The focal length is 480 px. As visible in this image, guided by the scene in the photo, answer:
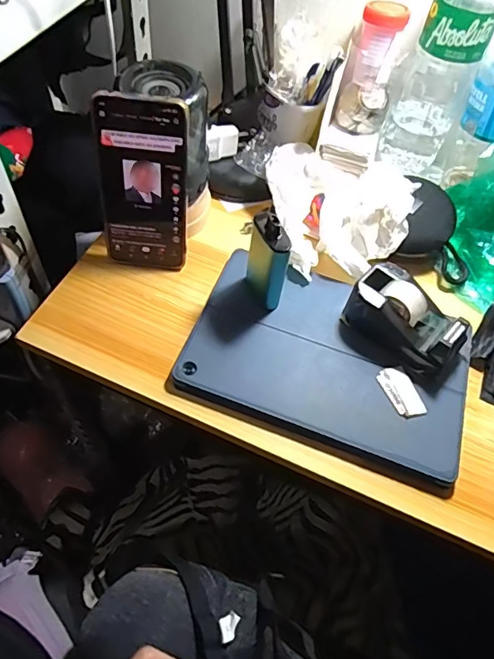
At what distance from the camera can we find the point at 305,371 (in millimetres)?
421

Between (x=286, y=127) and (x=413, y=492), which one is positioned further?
(x=286, y=127)

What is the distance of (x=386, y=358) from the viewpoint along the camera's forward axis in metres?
0.431

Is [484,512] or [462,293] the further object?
[462,293]

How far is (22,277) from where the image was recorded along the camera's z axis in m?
0.457

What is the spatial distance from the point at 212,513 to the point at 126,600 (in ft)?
0.628

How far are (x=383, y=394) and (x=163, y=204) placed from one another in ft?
0.837

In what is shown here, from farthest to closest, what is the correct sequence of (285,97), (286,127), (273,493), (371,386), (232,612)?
(273,493), (286,127), (285,97), (371,386), (232,612)

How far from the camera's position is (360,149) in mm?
513

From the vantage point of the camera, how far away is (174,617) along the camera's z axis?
35.4cm

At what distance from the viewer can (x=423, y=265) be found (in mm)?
505

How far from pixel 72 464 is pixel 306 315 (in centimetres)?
60.7

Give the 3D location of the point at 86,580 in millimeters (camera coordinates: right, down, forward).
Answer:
(-157, 245, 481)

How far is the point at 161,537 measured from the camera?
0.514 meters

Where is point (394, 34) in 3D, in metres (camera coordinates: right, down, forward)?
(0.140, -0.280, 0.446)

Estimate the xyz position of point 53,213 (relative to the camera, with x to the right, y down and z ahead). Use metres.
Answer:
(-0.230, -0.138, 0.559)

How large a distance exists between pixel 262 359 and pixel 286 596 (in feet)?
0.841

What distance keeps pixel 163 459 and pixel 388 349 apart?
332 mm

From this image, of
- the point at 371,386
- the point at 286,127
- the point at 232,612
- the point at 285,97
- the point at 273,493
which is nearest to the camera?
the point at 232,612

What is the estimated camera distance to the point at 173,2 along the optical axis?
1.734 ft

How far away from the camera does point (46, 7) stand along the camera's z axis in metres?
0.362

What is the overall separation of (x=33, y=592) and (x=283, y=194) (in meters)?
0.438

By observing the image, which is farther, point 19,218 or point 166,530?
point 166,530
